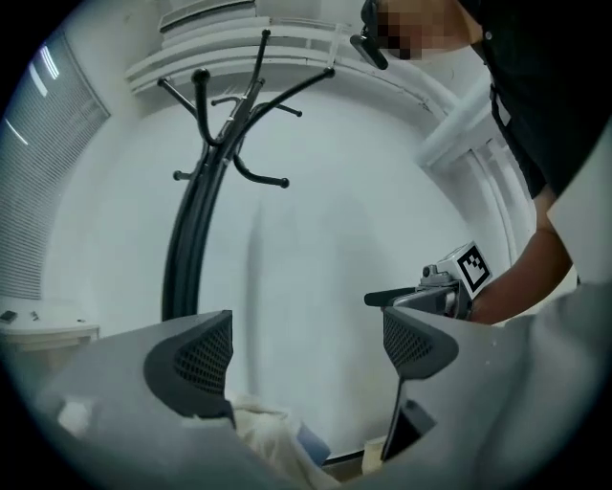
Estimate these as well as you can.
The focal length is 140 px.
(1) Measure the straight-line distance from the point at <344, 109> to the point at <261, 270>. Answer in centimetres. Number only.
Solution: 137.4
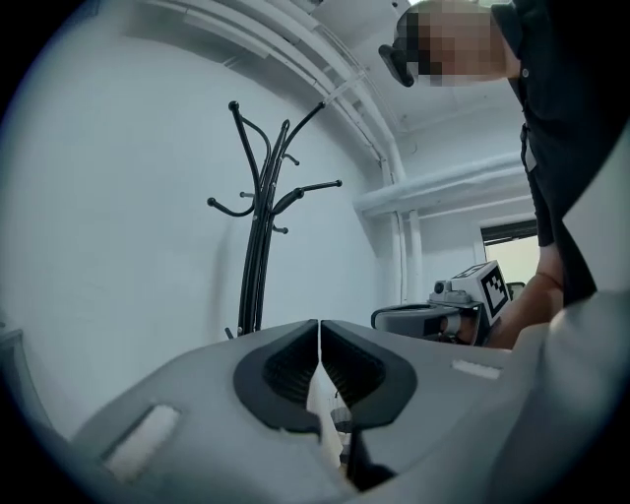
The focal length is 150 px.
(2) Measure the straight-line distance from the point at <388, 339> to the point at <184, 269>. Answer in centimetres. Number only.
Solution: 73.8
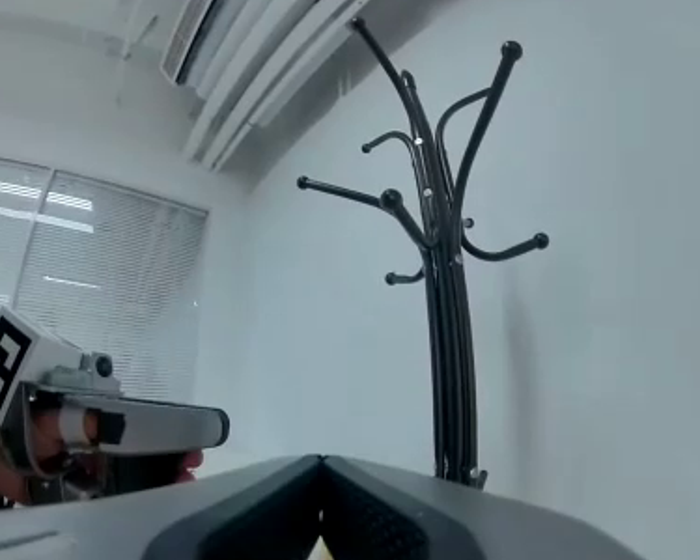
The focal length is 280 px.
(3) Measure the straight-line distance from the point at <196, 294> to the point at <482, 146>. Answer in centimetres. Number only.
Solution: 174.1
